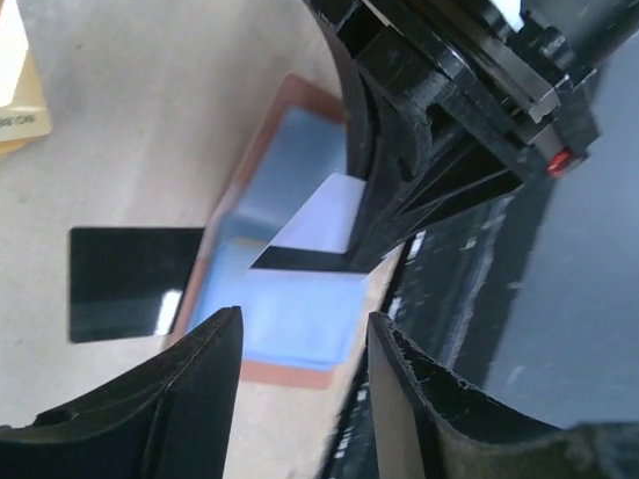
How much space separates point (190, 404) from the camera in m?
0.09

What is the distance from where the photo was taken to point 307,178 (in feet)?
0.83

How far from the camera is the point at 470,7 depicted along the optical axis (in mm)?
105

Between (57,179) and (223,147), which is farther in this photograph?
(223,147)

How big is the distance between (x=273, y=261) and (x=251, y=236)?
63mm

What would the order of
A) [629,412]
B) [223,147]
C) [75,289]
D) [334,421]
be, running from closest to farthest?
[75,289] → [223,147] → [334,421] → [629,412]

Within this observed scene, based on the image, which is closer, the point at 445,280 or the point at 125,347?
the point at 125,347

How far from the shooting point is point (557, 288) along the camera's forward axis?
15.81 inches

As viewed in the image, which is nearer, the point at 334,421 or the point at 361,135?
the point at 361,135

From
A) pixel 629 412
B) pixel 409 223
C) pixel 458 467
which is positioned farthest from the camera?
pixel 629 412

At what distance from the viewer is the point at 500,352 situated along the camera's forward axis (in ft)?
1.24

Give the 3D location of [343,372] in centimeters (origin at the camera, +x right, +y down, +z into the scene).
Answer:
(1.5, 8.4, 31.3)

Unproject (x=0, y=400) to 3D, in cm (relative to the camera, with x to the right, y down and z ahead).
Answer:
(-13.8, 7.0, 21.7)

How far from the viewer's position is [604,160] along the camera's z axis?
0.41 m

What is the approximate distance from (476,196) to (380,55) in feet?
0.32

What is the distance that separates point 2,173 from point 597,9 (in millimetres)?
216

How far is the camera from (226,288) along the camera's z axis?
0.813ft

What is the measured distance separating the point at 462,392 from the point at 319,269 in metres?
0.13

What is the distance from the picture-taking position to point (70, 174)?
8.50 inches

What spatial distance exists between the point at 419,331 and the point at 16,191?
9.62 inches

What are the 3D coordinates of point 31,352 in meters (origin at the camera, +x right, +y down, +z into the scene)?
(-0.126, 0.049, 0.220)

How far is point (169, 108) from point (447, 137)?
14.1 centimetres

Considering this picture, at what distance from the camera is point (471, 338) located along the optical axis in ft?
1.17
